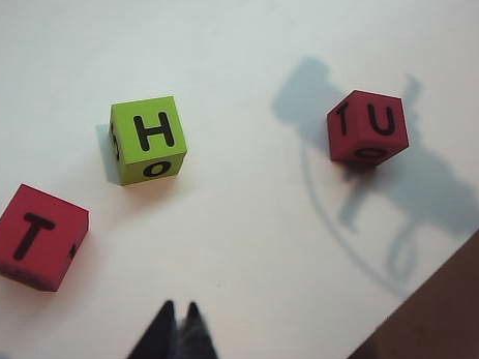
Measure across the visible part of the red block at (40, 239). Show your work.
Actual span ≈ 5.3 cm
Endpoints: (0, 219), (73, 256)
Span in the image = sqrt((73 - 0)^2 + (256 - 219)^2) = 82 px
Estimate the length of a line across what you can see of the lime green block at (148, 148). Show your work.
Actual span ≈ 6.6 cm
Endpoints: (139, 101), (155, 178)
Span in the image = sqrt((155 - 139)^2 + (178 - 101)^2) = 79 px
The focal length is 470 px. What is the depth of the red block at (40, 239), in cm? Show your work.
Distance from the camera = focal length * actual span / span in the image = 470 * 5.3 / 82 = 30.4 cm
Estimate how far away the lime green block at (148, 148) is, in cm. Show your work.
Distance from the camera = focal length * actual span / span in the image = 470 * 6.6 / 79 = 39.3 cm
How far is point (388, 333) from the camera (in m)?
1.163
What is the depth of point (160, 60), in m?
0.456
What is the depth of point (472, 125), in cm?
52.3
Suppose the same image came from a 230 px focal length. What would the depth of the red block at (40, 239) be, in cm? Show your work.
Distance from the camera = focal length * actual span / span in the image = 230 * 5.3 / 82 = 14.9 cm
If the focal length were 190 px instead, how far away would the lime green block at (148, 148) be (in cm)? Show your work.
Distance from the camera = focal length * actual span / span in the image = 190 * 6.6 / 79 = 15.9 cm
